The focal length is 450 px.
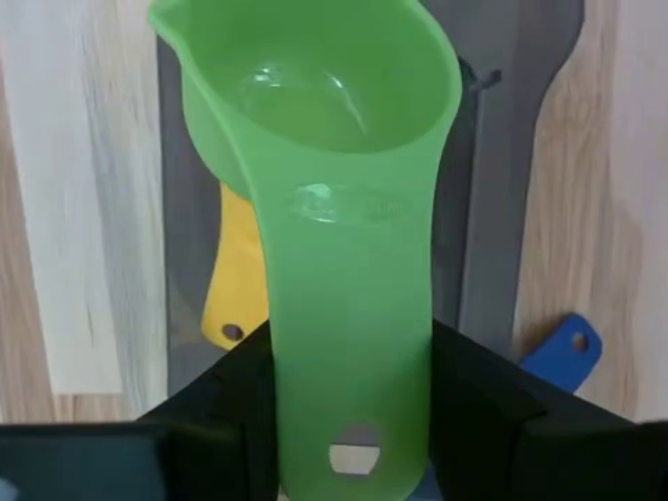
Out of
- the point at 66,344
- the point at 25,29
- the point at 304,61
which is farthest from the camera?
the point at 66,344

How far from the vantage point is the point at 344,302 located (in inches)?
3.41

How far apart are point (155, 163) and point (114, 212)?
0.117ft

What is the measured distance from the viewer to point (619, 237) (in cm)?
23.9

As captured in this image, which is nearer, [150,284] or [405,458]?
[405,458]

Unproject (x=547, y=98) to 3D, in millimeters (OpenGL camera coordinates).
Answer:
(105, 75, -229)

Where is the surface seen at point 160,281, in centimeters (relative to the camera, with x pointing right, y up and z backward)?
(-9.7, -1.7, -24.5)

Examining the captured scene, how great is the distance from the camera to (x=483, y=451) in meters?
0.070

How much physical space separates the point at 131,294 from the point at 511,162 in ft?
0.707

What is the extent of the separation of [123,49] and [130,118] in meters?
0.035

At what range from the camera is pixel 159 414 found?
60 mm

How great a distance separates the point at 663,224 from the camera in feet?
0.782

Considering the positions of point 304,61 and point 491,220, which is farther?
point 491,220

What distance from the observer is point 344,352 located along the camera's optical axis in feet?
0.280

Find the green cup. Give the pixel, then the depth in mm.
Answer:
[323,181], 89 mm

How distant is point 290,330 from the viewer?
0.276 ft

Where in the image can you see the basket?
(511, 209)

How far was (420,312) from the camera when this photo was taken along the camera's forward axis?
0.090m

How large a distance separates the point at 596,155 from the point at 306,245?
205 millimetres
